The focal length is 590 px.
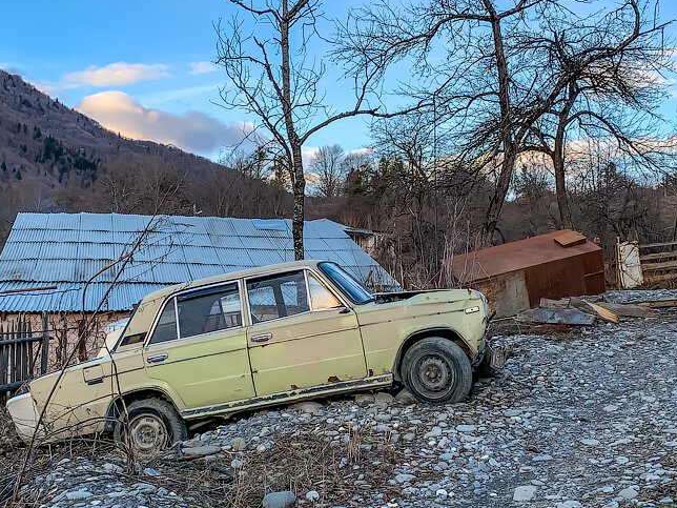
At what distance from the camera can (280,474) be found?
205 inches

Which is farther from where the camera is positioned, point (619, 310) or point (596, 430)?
point (619, 310)

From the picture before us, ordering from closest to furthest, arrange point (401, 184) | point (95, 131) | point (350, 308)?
1. point (350, 308)
2. point (401, 184)
3. point (95, 131)

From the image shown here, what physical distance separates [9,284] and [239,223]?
790 cm

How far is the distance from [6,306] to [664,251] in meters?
20.5

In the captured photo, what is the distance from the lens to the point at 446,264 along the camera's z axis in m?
10.6

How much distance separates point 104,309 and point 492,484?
13105mm

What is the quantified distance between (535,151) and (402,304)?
14601 mm

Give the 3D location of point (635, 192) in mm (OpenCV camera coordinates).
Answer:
(13541, -2779, 26457)

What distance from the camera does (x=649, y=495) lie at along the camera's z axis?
399cm

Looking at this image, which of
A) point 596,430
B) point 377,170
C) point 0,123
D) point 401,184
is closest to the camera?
point 596,430

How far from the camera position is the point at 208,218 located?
21.6m

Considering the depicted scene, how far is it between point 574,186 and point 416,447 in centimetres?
2546

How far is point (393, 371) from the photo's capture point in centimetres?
666

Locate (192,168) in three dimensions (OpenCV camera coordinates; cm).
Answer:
(-1017, -597, 4193)

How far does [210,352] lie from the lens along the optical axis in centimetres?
694

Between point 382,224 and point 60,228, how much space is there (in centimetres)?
1007

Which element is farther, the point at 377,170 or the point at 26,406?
the point at 377,170

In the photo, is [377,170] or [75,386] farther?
[377,170]

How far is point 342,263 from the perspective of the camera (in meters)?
21.0

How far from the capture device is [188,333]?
7097 mm

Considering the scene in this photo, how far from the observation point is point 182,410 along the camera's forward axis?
6962 millimetres

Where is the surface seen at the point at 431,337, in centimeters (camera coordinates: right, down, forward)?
(106, 94, 669)
